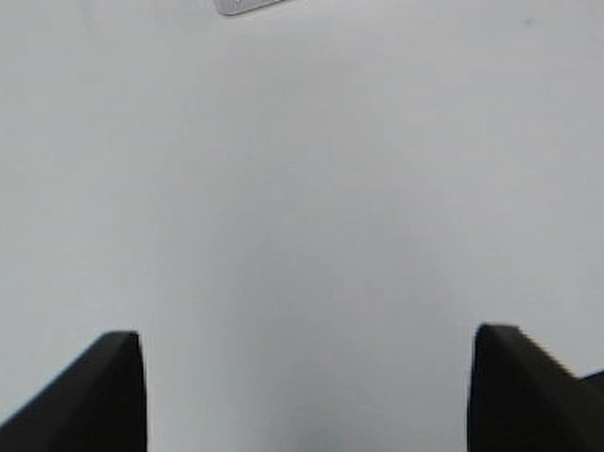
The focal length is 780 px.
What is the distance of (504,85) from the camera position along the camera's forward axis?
39.4cm

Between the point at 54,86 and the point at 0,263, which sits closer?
the point at 0,263

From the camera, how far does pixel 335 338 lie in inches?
14.02

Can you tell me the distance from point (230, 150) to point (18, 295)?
0.388ft

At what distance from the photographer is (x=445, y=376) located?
351 mm

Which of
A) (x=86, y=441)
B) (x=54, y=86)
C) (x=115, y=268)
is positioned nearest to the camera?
(x=86, y=441)

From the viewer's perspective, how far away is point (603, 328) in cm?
35.7

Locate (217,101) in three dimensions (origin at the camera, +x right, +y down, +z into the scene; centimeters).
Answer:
(-4.3, -6.3, 39.3)

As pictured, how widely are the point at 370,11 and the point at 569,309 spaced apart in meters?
0.179

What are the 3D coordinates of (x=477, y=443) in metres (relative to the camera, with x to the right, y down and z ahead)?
(0.026, 0.032, 0.119)

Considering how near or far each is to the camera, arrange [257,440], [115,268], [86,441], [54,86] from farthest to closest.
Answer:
[54,86], [115,268], [257,440], [86,441]

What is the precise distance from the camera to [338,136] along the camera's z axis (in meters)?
0.386

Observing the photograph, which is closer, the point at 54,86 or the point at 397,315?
the point at 397,315

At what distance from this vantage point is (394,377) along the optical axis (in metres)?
0.350

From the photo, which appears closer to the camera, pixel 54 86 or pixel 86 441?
pixel 86 441

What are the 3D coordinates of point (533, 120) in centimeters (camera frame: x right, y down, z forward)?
(11.5, -5.3, 38.8)

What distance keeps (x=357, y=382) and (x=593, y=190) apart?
146 mm

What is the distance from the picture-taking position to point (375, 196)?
1.236 ft

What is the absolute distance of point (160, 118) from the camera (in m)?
0.390

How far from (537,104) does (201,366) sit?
0.207 metres

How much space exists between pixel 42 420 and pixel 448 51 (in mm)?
345

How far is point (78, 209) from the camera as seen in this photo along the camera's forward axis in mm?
376

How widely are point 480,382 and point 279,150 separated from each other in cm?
27.7
